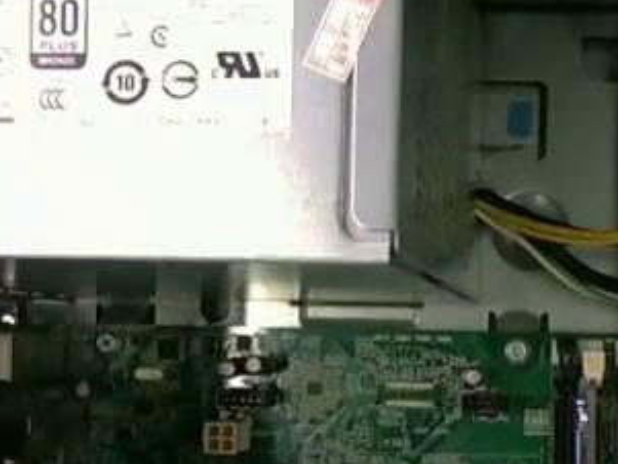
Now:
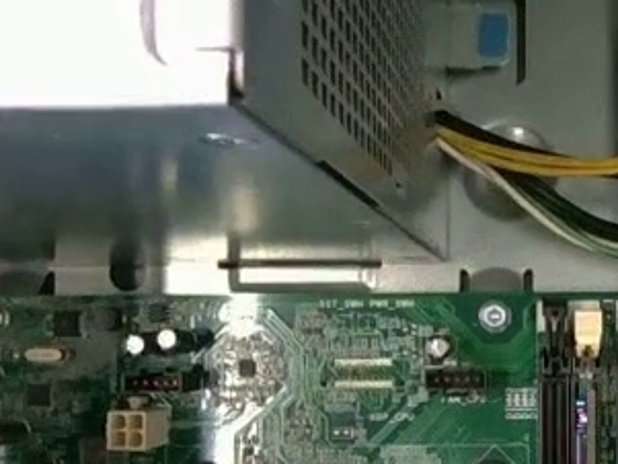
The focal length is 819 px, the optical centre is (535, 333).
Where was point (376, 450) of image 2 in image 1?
[419, 458]
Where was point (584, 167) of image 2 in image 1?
[593, 238]
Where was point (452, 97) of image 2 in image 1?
[486, 170]
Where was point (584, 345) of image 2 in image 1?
[589, 379]
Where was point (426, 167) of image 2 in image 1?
[465, 230]
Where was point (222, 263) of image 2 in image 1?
[294, 301]
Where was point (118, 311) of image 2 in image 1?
[211, 339]
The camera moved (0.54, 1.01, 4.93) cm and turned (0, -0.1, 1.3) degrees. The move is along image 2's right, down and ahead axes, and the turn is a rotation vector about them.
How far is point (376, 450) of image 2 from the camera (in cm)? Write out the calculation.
In image 1: (419, 458)
Lens distortion: small
With the camera's turn undone = (419, 458) rotated by (0, 0.1, -1.3) degrees = (423, 461)
Shift in x = 423 - 376 = 47 px
Pixels from centre = 423 - 535 = -112 px
Depth = (focal length · move right - pixels from centre · move ahead) / shift = (819 · 0.54 - (-112) · 4.93) / 47 = (442.26 - (-552.16)) / 47 = 994.42 / 47 = 21.2 cm
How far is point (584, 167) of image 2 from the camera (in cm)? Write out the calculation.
In image 1: (593, 238)
Lens distortion: small
With the camera's turn undone = (593, 238) rotated by (0, 0.1, -1.3) degrees = (592, 237)
Shift in y = 237 - 167 = 70 px
Pixels from centre = 237 - 333 = -96 px
Depth = (focal length · move down - pixels from centre · move ahead) / shift = (819 · 1.01 - (-96) · 4.93) / 70 = (827.19 - (-473.28)) / 70 = 1300.47 / 70 = 18.6 cm
